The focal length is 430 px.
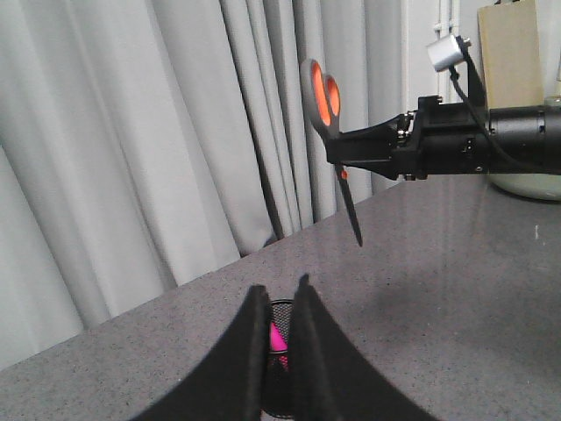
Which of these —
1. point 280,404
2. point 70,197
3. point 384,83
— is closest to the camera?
point 280,404

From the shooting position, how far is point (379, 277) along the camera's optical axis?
27.66 inches

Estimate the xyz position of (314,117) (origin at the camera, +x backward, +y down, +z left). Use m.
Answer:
(-0.397, -0.070, -0.031)

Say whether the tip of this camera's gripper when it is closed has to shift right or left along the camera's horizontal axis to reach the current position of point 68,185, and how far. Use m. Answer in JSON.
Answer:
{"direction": "left", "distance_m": 0.292}

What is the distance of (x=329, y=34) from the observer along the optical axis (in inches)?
33.15

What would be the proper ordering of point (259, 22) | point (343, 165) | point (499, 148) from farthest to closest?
point (259, 22)
point (343, 165)
point (499, 148)

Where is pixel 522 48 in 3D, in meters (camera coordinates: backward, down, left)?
(-1.182, -0.390, -0.655)

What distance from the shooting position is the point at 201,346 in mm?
602

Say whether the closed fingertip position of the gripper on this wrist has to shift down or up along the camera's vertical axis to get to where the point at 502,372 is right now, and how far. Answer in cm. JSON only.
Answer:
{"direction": "down", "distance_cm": 17.4}

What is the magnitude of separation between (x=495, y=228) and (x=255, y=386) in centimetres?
83.9

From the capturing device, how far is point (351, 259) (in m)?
0.764

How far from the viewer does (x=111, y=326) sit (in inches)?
26.06

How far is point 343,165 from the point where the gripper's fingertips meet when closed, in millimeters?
306

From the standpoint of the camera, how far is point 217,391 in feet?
0.219

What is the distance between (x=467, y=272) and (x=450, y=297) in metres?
0.076

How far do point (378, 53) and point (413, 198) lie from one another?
32.7 cm

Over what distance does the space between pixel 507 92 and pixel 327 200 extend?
0.631 meters

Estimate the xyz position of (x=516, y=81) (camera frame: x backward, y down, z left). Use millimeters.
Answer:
(-1190, -305, -643)

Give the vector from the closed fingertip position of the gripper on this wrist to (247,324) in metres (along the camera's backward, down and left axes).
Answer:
(0.028, -0.006, 0.006)

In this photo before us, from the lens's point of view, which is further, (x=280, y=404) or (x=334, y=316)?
(x=334, y=316)

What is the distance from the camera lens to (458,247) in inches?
29.95

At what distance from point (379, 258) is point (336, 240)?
3.96 inches

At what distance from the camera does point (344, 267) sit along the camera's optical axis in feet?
2.431

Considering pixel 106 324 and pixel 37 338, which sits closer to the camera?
pixel 37 338

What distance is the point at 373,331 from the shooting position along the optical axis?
59.1 centimetres

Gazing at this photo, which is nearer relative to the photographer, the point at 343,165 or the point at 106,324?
the point at 343,165

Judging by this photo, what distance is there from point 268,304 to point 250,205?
2.407ft
